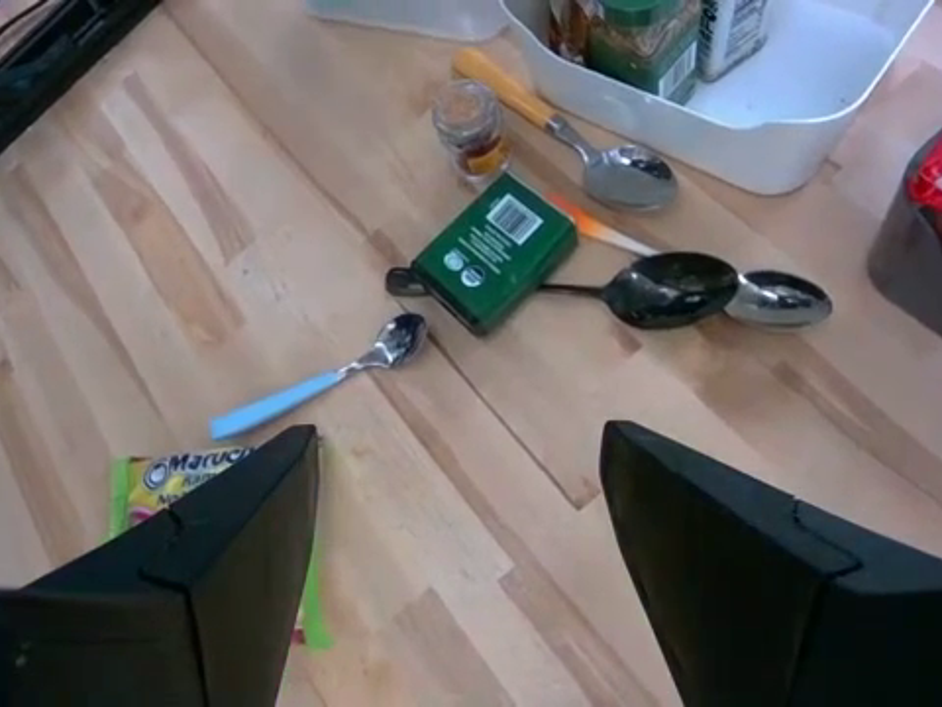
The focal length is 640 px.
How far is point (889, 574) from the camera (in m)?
0.061
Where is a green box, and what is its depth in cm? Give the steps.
Position in the image: (505, 244)
Edge pixels: (444, 305), (547, 202)
Apparent span = sqrt((547 - 444)^2 + (305 - 202)^2) = 146 px
Physical span ≈ 8.2 cm
Depth = focal length * physical span / apparent span = 640 * 8.2 / 146 = 35.9 cm
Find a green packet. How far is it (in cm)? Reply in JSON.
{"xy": [152, 480], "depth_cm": 38.8}
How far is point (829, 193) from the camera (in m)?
0.345
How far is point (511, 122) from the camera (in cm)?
42.2
